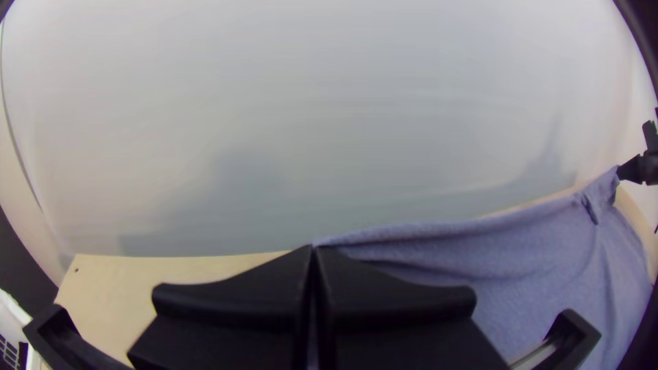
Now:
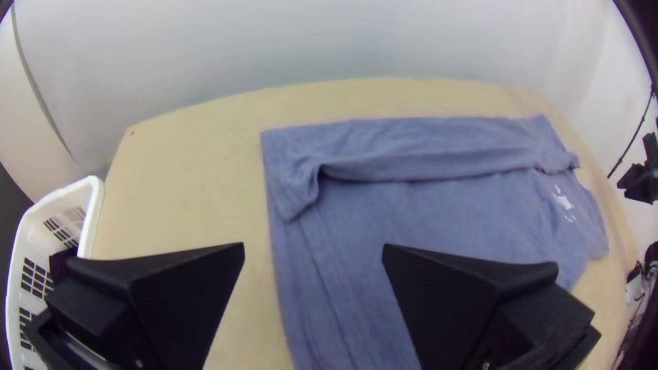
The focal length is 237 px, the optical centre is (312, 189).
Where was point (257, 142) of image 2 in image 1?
out of view
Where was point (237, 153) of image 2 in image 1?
out of view
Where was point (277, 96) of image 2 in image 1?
hidden
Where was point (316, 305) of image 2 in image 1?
out of view
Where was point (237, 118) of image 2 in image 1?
hidden
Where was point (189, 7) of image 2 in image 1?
[152, 66]
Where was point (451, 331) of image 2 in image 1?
on the gripper
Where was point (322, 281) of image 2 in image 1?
out of view
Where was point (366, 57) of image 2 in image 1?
[442, 159]
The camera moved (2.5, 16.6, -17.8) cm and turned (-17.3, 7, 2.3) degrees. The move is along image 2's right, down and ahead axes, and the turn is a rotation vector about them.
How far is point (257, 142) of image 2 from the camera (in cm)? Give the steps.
In image 1: out of view, so can't triangulate
Estimated depth ≈ 29.3 cm
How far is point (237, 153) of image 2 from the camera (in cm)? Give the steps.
In image 1: out of view, so can't triangulate
Estimated depth ≈ 28.3 cm
